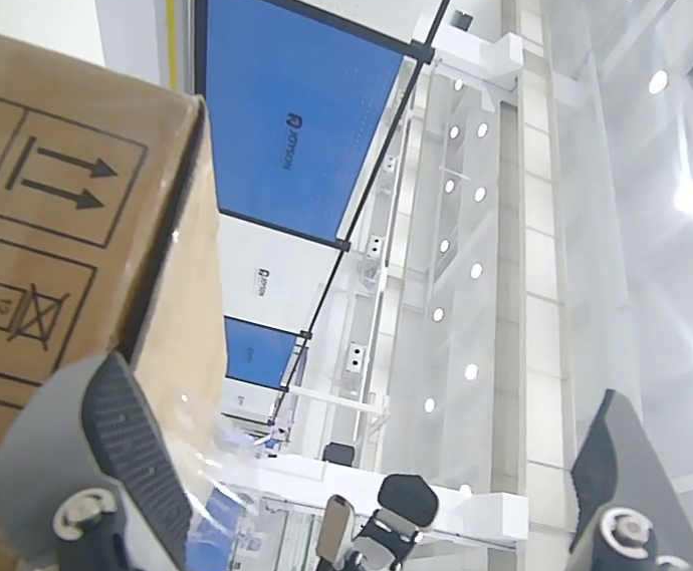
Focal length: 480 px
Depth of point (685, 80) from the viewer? Its depth is about 498 centimeters.
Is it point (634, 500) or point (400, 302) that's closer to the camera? Point (634, 500) is closest.
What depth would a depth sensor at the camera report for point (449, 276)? I'd estimate 733 centimeters.
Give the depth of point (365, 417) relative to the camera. 694 centimeters, roughly.
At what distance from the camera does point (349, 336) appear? Close to 720 centimeters.
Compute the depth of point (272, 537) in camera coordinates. Close to 626 centimeters.
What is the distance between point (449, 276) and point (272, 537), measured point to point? Around 460 centimeters, point to point.
